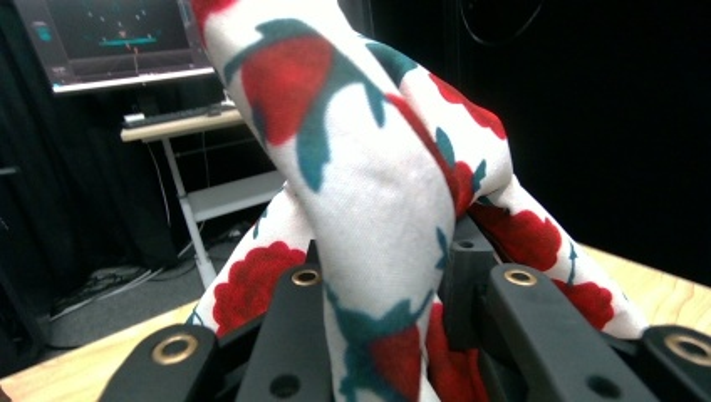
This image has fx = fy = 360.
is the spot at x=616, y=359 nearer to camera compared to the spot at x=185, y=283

yes

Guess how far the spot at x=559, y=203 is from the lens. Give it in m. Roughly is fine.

1.2

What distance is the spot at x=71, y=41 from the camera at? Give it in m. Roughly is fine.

1.3

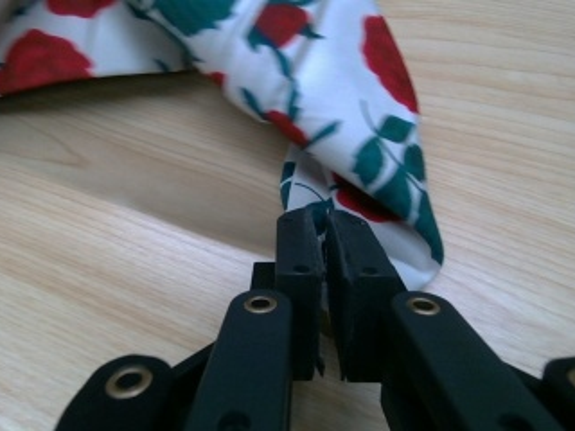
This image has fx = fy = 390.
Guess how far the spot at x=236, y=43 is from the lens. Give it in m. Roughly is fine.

0.1

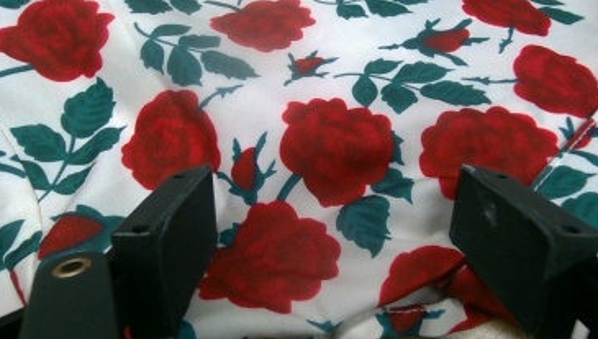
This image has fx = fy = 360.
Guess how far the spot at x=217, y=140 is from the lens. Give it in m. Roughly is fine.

0.1

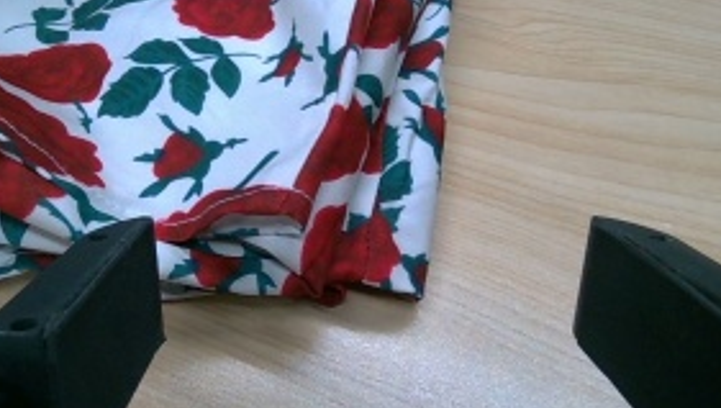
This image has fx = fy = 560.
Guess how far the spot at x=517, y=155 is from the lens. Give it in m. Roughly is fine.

0.2

